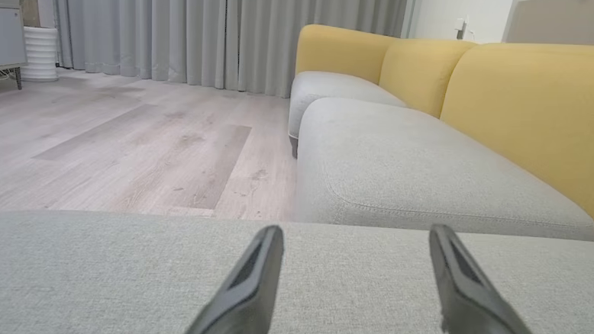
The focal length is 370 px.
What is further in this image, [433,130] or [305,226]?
[433,130]

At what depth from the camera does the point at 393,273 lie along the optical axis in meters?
0.32

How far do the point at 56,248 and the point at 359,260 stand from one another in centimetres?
26.4

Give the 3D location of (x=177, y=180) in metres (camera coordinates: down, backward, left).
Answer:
(0.054, -1.476, 0.439)

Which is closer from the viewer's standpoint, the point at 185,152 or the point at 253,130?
the point at 185,152

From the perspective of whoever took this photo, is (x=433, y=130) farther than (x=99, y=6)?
No

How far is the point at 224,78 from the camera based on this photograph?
3.64 meters

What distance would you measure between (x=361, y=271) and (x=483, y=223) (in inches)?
14.87

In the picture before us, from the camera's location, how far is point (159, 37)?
353.9 centimetres

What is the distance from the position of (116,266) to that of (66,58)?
385.5 cm

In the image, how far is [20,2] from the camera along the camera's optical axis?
282.7cm

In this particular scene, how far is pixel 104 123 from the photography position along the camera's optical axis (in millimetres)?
2107

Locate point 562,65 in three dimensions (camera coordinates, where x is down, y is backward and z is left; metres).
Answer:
(-0.272, -0.911, -0.694)

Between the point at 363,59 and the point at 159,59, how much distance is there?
1883 mm

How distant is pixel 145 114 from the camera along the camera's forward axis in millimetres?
2378

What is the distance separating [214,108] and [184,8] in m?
1.24

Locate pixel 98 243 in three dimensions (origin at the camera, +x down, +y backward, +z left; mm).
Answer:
(70, -353, 176)

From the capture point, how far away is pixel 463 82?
4.745 ft

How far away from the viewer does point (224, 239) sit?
1.243 ft

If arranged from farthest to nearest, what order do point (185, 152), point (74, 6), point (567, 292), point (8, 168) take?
point (74, 6) → point (185, 152) → point (8, 168) → point (567, 292)

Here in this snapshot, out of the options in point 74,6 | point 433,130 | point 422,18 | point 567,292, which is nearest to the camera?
point 567,292

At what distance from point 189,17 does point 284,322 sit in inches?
142.74

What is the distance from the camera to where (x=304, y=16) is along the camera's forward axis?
3483mm
